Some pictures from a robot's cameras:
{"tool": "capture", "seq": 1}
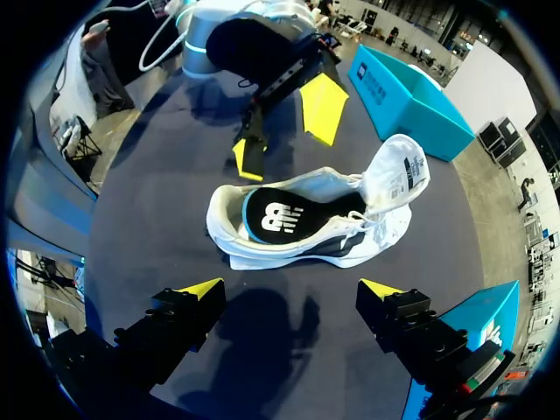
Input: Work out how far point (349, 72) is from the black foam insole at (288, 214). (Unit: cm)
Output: 62.1 centimeters
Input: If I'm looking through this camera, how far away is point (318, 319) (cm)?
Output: 22.3 centimeters
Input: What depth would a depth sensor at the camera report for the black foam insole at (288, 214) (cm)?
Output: 18.8 centimeters
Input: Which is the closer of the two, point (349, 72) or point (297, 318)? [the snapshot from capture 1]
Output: Point (297, 318)
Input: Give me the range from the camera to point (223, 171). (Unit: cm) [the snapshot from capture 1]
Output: 28.7 centimeters
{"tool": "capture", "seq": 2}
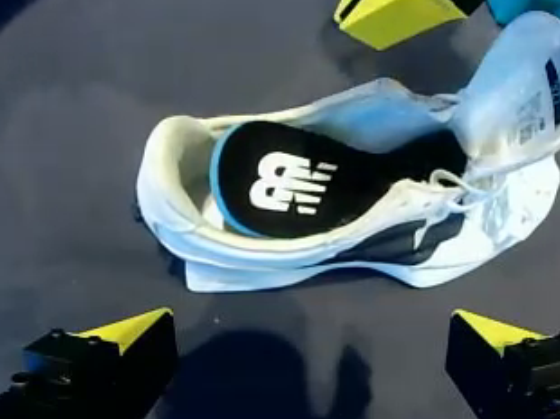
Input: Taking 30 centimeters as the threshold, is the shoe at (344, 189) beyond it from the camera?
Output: No
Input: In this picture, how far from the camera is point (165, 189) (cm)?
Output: 14.7 centimeters
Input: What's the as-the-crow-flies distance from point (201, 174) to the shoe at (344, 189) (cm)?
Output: 7.2 centimeters
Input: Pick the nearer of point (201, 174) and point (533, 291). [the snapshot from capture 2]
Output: Point (201, 174)
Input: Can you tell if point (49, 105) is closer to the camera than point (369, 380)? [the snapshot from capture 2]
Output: No
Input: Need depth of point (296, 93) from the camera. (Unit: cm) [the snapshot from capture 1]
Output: 40.1 centimeters
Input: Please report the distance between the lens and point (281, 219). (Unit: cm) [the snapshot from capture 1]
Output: 18.4 centimeters
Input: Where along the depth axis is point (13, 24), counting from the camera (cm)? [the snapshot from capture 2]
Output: 30.6 centimeters
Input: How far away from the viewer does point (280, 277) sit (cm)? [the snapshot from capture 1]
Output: 23.9 centimeters
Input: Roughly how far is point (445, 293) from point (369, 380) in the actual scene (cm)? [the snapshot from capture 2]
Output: 8.3 centimeters
